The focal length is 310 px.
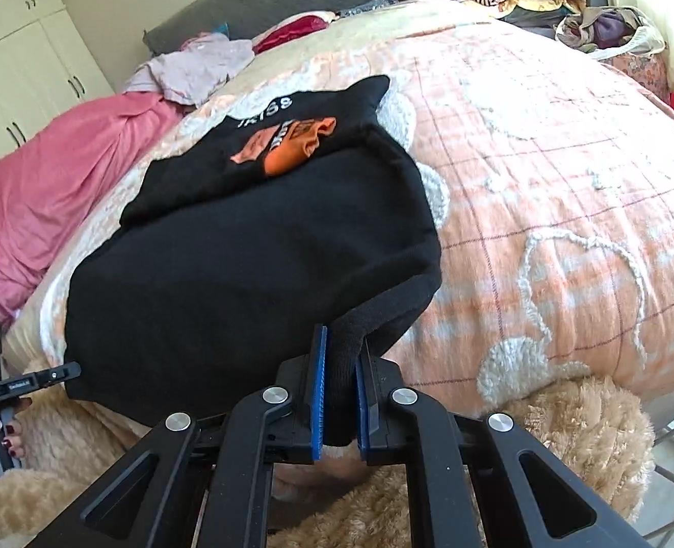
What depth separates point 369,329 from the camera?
0.374ft

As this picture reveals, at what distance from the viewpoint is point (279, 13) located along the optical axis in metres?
1.522

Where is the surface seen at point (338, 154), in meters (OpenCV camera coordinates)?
(0.002, -0.106, 0.266)

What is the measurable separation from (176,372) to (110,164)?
79.4 cm

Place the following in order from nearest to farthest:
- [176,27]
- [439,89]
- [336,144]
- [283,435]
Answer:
[283,435], [336,144], [439,89], [176,27]

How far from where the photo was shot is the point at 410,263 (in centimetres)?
14.8

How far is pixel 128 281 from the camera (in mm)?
265

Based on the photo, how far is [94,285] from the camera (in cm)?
28.3

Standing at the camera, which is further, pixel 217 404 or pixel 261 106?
pixel 261 106

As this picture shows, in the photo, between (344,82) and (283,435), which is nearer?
(283,435)

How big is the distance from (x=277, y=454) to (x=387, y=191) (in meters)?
0.186

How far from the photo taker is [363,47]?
0.616 metres

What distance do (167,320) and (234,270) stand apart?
0.237 feet

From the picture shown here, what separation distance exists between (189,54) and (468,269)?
55.78 inches

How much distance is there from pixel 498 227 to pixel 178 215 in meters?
0.310

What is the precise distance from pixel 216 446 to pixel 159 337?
0.641 ft

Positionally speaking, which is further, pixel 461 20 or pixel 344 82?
pixel 461 20

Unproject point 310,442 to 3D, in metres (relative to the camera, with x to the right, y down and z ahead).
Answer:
(-0.006, 0.039, 0.065)

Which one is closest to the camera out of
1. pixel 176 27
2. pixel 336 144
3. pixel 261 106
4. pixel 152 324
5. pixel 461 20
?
pixel 152 324

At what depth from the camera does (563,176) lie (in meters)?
0.173

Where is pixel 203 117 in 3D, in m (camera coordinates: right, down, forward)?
(-0.330, -0.379, 0.649)

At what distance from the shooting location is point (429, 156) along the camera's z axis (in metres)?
0.229

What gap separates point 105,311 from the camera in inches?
10.14
